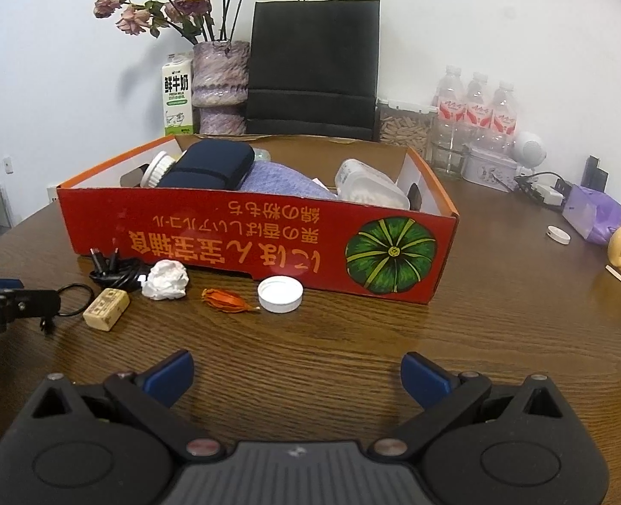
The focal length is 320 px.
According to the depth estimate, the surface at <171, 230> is 8.6 in from the camera.
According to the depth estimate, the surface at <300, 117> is 23.1 in from the camera.
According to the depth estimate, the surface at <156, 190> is 7.9 in from the camera.
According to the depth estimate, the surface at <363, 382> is 6.4 in from the camera.
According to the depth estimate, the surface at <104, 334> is 6.9 in from the camera.
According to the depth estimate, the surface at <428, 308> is 8.6 in from the camera.
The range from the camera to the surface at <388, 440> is 2.2 in.
